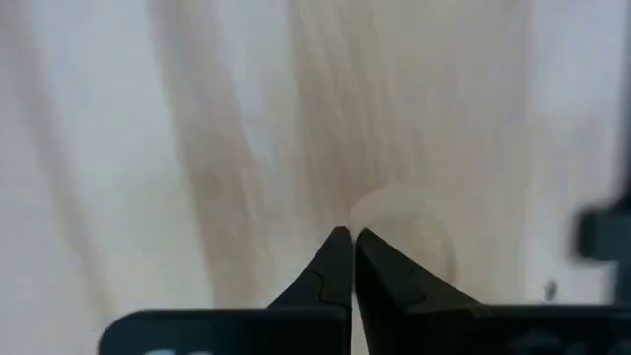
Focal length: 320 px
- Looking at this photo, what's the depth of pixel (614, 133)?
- Looks like 13.7 centimetres.
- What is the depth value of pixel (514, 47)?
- 12.5 centimetres from the camera.
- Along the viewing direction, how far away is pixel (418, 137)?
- I'd estimate 12.8 centimetres.
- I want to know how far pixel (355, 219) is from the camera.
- Roughly 13.2 centimetres from the viewpoint.
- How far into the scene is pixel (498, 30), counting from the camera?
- About 12.3 centimetres from the camera.
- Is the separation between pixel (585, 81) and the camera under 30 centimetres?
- Yep
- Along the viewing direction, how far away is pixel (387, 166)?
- Close to 12.9 centimetres.
